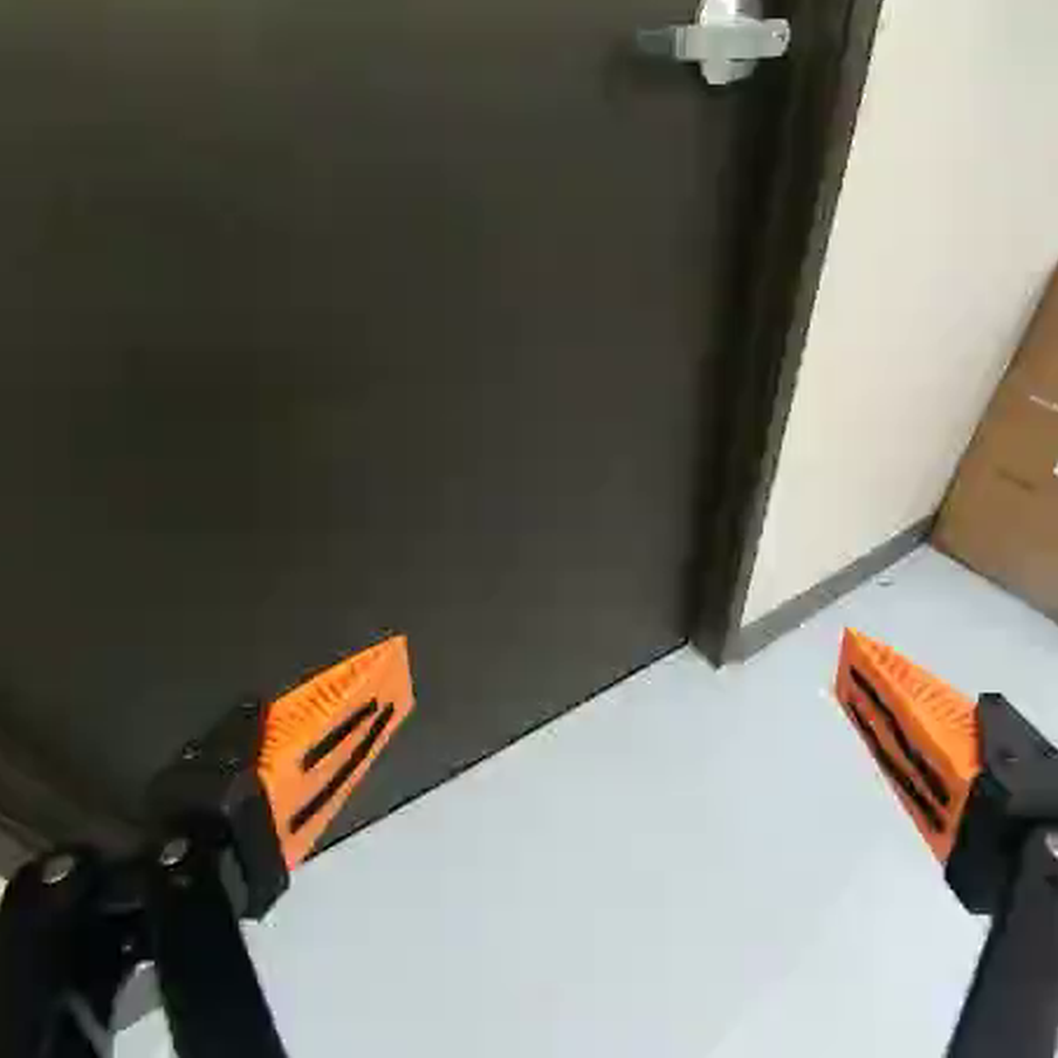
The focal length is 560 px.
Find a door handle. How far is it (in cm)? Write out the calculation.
Pixel: (726, 38)
Opposite edges: (698, 11), (740, 78)
Size in the image = √((740 - 698)² + (78 - 11)²) = 79 px
True size ≈ 7.1 cm
Distance = focal length × true size / size in the image = 560 × 7.1 / 79 = 50.3 cm
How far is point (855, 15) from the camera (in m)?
0.504
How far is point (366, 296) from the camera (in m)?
0.501
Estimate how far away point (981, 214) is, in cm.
80.1
